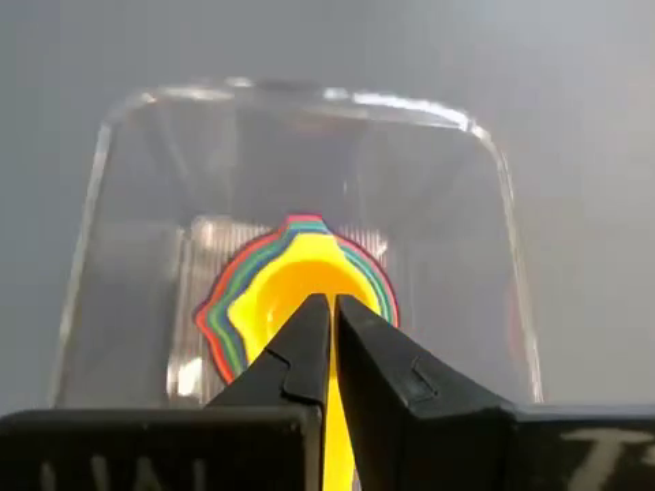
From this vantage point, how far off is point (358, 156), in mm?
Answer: Approx. 279 mm
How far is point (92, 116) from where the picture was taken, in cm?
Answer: Approx. 25.4 cm
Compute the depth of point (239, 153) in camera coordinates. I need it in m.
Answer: Approx. 0.264 m
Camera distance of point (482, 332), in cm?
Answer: Approx. 26.1 cm
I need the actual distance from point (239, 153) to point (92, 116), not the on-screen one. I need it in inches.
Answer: Approx. 3.5 in
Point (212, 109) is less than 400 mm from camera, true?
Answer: Yes
